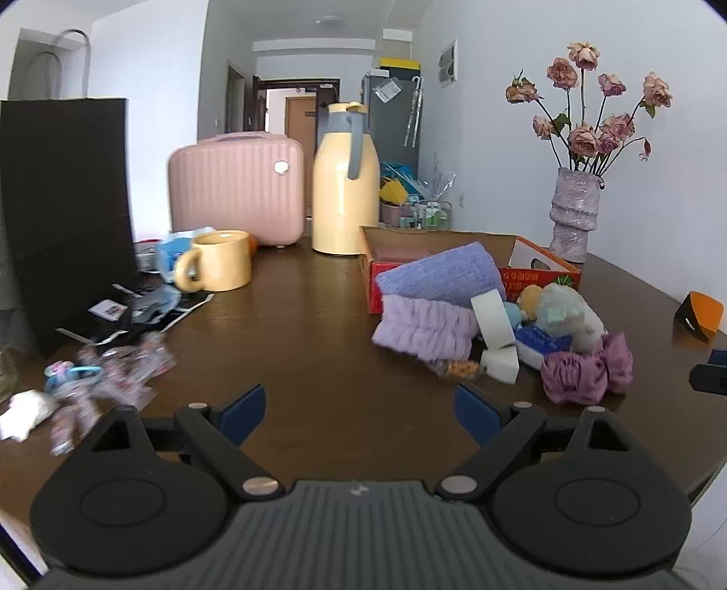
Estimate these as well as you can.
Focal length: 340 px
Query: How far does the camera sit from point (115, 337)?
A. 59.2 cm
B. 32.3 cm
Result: B. 32.3 cm
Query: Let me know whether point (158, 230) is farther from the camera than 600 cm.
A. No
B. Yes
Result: A. No
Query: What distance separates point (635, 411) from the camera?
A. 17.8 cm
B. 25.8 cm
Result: B. 25.8 cm
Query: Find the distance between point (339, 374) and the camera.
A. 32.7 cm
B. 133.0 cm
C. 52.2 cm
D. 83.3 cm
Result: A. 32.7 cm
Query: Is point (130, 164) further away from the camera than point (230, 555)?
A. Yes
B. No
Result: A. Yes
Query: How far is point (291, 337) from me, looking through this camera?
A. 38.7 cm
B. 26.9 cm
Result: A. 38.7 cm
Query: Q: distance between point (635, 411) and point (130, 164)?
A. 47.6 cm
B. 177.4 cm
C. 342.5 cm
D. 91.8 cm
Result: C. 342.5 cm
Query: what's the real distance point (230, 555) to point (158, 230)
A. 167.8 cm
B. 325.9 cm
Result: B. 325.9 cm
